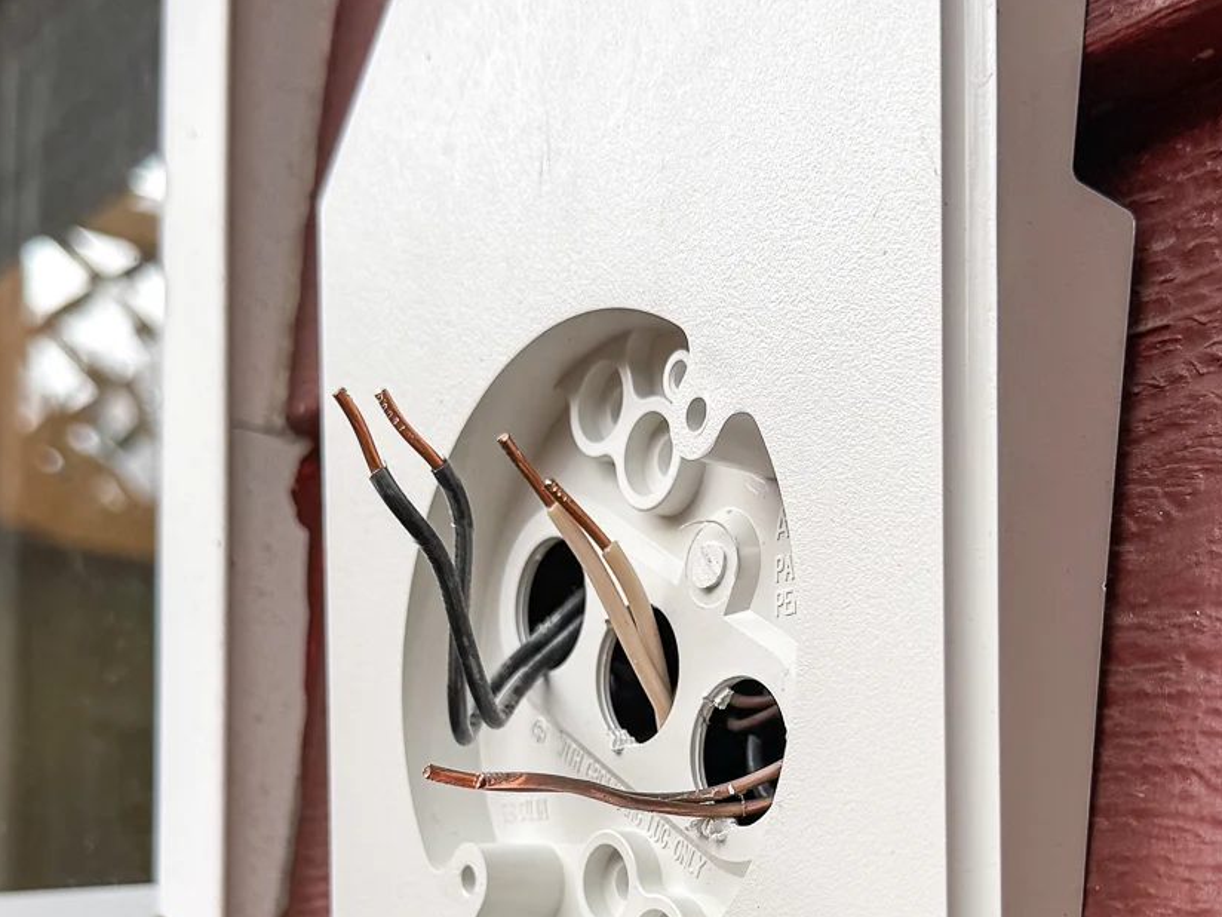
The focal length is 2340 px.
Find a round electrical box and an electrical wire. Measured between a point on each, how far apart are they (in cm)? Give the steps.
Round electrical box: pixel (593, 707), depth: about 36.4 cm
Electrical wire: pixel (631, 802), depth: about 33.5 cm
Gap across the image: about 1.5 cm
Depth gap = 36.4 - 33.5 = 2.9 cm
Distance = sqrt(gap across the image^2 + depth gap^2) = sqrt(1.5^2 + 2.9^2) = 3.3 cm
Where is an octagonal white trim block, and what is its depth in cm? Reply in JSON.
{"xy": [906, 408], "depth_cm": 29.3}
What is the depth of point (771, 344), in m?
0.316
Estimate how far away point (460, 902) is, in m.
0.376
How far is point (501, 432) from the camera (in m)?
0.379
